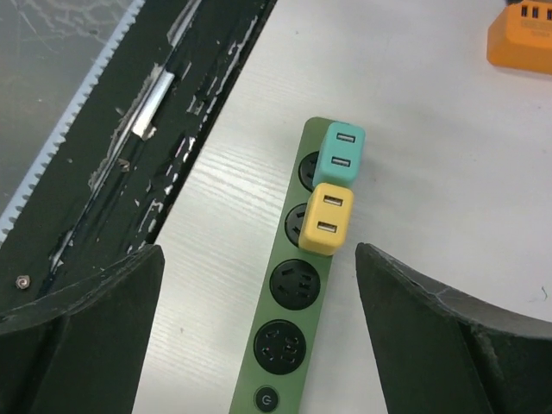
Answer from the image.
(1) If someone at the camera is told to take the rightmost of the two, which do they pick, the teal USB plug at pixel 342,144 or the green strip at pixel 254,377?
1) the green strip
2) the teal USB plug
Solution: 2) the teal USB plug
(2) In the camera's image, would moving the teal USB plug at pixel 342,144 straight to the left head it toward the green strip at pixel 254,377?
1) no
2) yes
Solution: 2) yes
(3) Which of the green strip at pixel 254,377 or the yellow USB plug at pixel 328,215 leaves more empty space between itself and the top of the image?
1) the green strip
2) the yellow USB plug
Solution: 1) the green strip
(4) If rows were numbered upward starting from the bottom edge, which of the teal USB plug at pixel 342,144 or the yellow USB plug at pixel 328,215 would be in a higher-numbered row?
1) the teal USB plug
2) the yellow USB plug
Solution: 1) the teal USB plug
